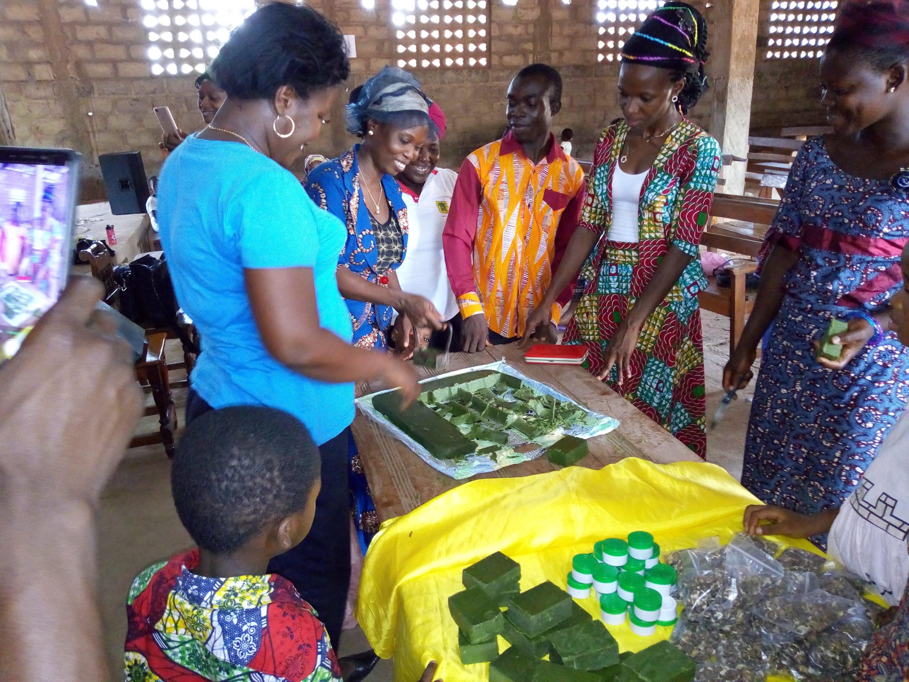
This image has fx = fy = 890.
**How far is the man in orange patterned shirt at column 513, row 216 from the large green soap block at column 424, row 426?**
roughly 107 cm

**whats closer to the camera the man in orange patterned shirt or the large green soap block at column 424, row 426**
The large green soap block is closest.

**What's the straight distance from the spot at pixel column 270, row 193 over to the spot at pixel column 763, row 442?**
I'd say 149 cm.

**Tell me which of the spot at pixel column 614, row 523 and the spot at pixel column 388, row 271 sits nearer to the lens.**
The spot at pixel column 614, row 523.

